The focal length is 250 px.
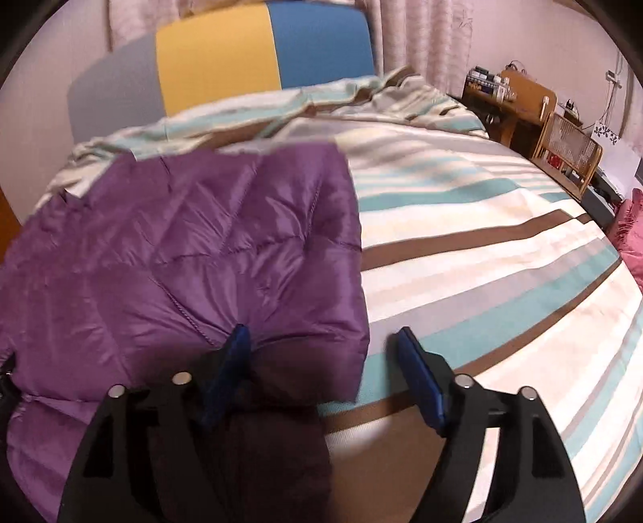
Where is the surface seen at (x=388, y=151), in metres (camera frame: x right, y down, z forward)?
(0.064, -0.113, 0.209)

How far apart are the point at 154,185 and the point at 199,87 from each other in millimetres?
646

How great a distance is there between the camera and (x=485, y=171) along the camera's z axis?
195 millimetres

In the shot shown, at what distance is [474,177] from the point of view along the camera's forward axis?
19.2 centimetres

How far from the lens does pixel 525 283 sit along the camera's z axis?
0.448 feet

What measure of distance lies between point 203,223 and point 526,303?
220mm

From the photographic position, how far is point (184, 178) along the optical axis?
17.6 centimetres

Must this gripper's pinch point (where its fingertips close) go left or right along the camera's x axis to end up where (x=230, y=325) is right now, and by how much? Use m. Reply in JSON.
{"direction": "left", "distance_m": 0.044}

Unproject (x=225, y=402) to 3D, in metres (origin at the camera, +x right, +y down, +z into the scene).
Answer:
(-0.034, 0.047, 0.074)

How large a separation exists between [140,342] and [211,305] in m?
0.045

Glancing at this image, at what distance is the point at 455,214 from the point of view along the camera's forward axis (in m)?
0.181

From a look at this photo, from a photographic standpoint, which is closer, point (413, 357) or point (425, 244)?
point (413, 357)

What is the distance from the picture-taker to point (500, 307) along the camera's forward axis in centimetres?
12.6

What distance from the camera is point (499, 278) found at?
0.140m

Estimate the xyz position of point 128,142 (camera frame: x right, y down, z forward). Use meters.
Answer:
(-0.563, -0.374, 0.484)

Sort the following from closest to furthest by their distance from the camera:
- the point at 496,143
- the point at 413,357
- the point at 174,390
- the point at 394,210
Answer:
the point at 174,390
the point at 413,357
the point at 394,210
the point at 496,143

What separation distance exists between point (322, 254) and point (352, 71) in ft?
3.015

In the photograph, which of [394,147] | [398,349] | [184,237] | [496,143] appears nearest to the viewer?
[398,349]

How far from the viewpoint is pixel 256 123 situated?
0.865 ft

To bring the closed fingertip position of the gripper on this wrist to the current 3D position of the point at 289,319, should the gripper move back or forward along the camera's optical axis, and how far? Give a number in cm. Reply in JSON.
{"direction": "back", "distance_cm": 2.5}

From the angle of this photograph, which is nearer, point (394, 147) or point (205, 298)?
point (205, 298)

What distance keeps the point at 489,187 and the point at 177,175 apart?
0.290 meters

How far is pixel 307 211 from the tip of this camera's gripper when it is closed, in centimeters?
7.1

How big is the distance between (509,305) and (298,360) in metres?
0.137

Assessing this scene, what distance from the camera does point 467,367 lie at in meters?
0.103

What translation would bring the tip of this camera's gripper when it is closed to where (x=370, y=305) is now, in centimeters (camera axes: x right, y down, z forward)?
(2.5, -1.7, 0.1)

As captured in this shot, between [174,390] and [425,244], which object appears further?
[425,244]
